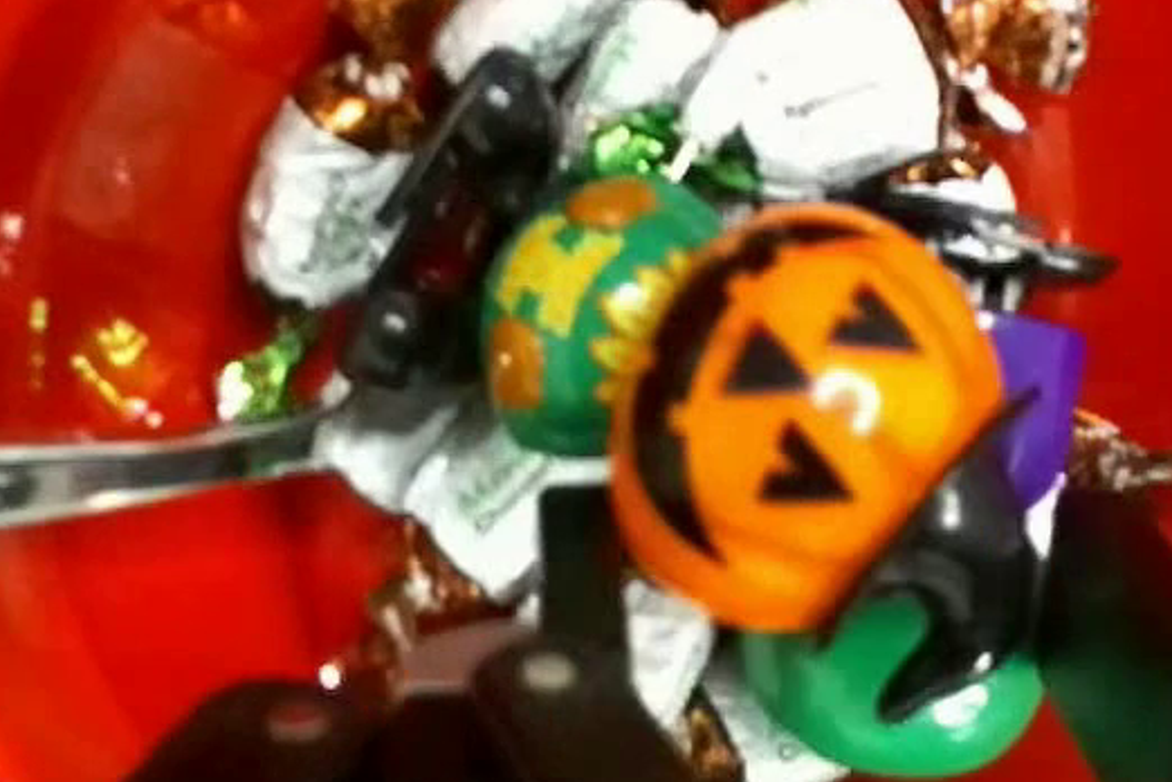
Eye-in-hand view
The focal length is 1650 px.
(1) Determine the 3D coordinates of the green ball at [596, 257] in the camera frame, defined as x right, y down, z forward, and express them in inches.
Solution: (0.3, -0.6, 6.2)
